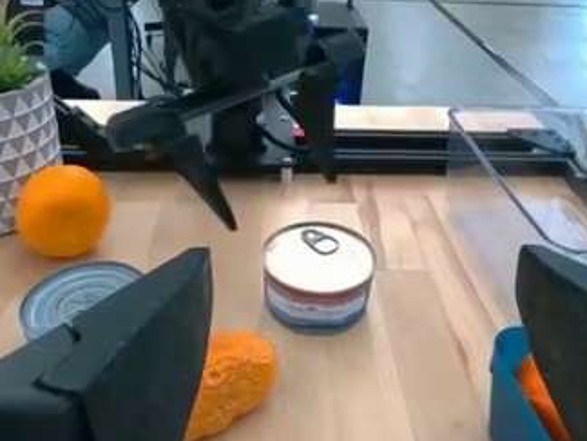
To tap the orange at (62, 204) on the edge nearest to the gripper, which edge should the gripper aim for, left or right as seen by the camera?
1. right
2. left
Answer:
1
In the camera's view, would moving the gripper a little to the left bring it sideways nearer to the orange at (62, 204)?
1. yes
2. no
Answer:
1
